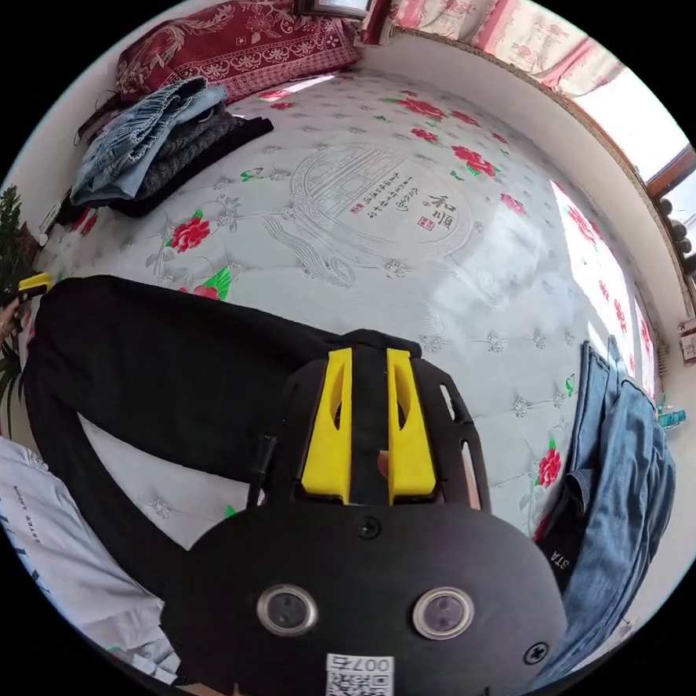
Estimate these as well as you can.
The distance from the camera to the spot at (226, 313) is 9.7 inches.
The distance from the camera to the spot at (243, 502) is 8.4 inches.
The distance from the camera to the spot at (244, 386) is 9.6 inches.
